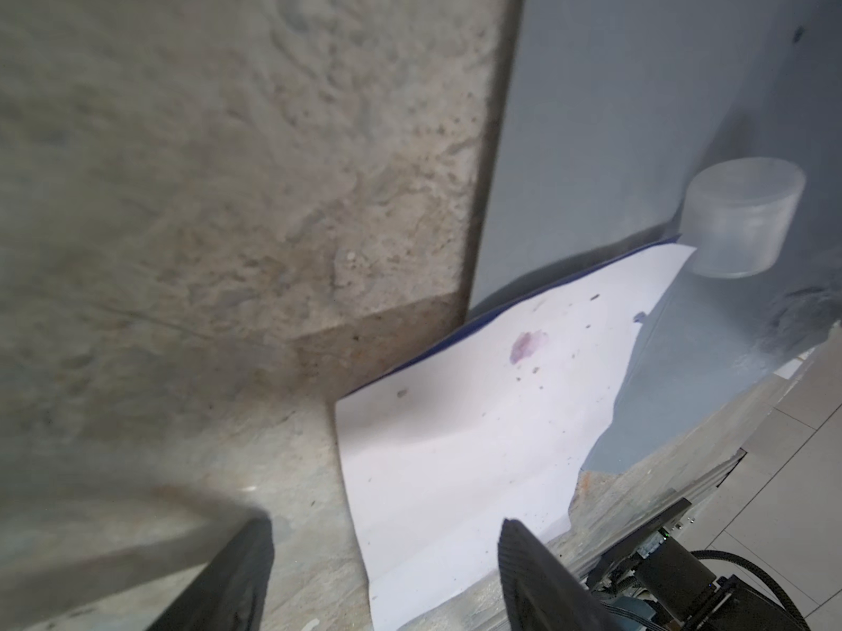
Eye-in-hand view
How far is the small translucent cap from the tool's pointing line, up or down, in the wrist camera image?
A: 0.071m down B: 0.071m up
B
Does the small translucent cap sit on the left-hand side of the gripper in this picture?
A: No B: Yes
A
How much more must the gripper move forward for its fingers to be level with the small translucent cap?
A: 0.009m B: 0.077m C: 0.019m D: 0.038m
D
